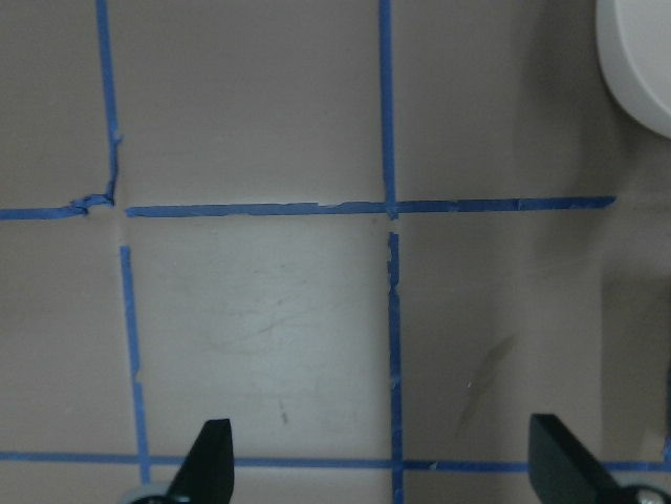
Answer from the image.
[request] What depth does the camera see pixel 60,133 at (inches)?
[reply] It's about 16.9 in away.
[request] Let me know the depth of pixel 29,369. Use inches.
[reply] It's about 18.0 in away.
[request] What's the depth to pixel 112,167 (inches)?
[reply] About 16.9 in.
